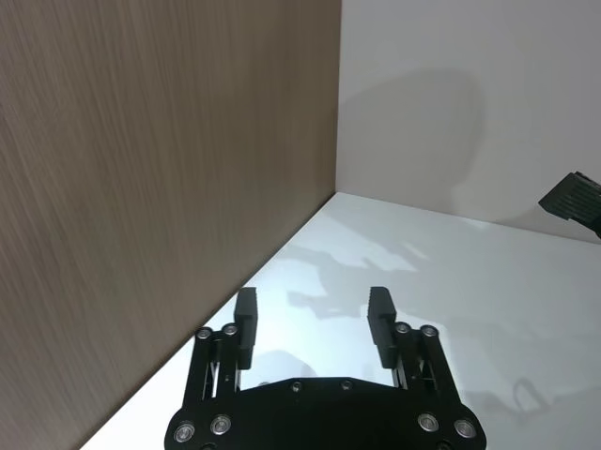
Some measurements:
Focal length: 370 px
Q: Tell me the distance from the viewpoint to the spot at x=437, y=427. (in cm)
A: Roughly 12 centimeters from the viewpoint.
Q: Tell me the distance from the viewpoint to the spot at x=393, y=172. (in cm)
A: Roughly 74 centimeters from the viewpoint.
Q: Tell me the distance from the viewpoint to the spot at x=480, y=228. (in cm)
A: Roughly 68 centimeters from the viewpoint.
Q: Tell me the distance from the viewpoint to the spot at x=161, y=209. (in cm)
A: Roughly 37 centimeters from the viewpoint.
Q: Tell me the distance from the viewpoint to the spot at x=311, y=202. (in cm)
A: Roughly 71 centimeters from the viewpoint.
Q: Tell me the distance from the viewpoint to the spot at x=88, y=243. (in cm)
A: Roughly 30 centimeters from the viewpoint.
